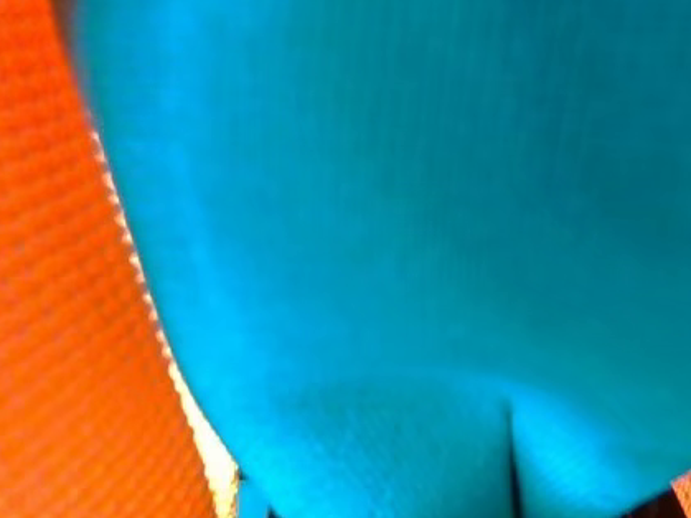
The camera is separated from the spot at pixel (337, 108) by 5.5 cm.
The distance of the spot at pixel (474, 490) from the spot at pixel (319, 28) is about 4.2 cm.
The spot at pixel (474, 490) appears at a camera distance of 5.8 cm.
The estimated distance from the spot at pixel (51, 375) to the spot at pixel (337, 108) is 3.2 cm.
From the viewpoint of this photo, the spot at pixel (558, 475) is 6.0 cm away.
The distance from the camera to the spot at pixel (342, 510) is 5.9 cm.
